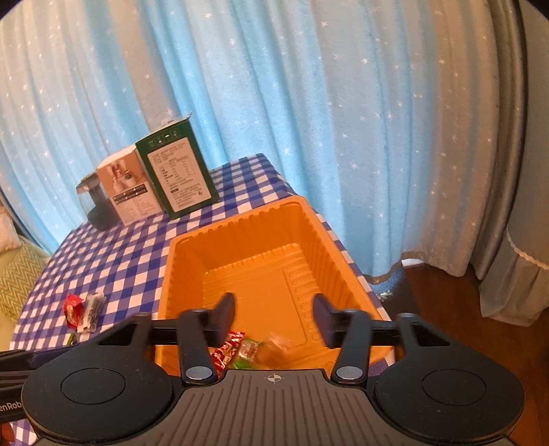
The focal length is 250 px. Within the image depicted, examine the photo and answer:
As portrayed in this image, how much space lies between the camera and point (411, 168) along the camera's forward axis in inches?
33.75

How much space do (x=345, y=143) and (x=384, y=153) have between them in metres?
0.141

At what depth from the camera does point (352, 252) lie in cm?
108.2

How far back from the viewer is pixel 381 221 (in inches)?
36.82

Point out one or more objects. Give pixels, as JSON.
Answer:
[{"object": "clear wrapped snack", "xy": [275, 347]}]

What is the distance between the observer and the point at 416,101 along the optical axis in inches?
27.05

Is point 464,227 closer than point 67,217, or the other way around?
point 464,227

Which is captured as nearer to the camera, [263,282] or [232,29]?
[263,282]

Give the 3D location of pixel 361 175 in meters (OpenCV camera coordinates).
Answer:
(0.304, -0.218, 0.843)

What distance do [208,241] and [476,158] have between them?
970 millimetres

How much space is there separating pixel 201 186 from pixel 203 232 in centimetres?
21.1

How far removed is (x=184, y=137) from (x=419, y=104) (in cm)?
76.3

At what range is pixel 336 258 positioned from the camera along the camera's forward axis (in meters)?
0.263

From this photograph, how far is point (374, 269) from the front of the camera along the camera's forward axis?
1101 mm

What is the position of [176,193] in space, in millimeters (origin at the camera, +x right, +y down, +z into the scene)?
(-218, -98, 541)

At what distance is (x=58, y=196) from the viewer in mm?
916

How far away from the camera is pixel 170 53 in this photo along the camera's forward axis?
615mm

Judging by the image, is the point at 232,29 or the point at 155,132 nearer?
the point at 155,132
